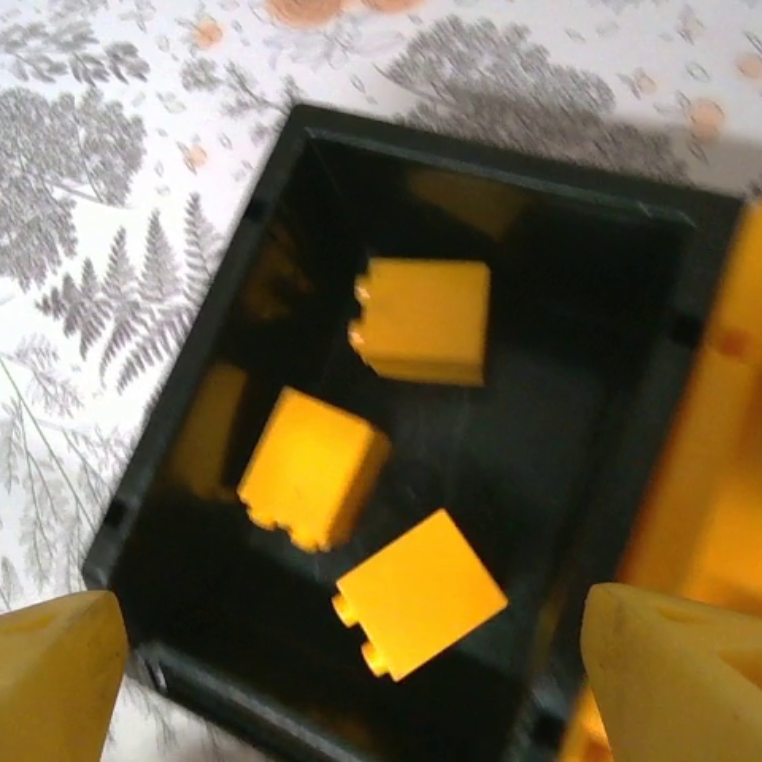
Work out where to send the fingers, relative to themselves, to reach the black rectangular plastic bin near x=469, y=156. Round it. Tell me briefly.
It's 3 centimeters to the right, 6 centimeters up and 10 centimeters forward.
